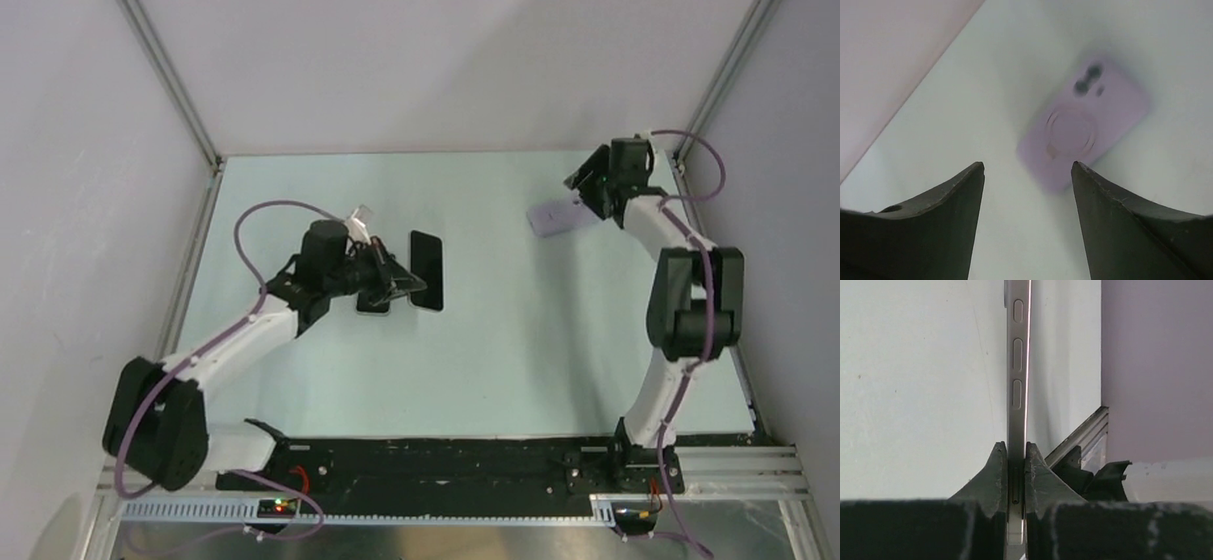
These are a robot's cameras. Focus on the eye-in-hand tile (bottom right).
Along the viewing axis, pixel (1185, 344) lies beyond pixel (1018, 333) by five hundred sixty-one millimetres.
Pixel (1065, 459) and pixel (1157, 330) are three hundred seventy-seven millimetres apart.
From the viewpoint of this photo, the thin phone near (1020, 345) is ninety-five millimetres away.
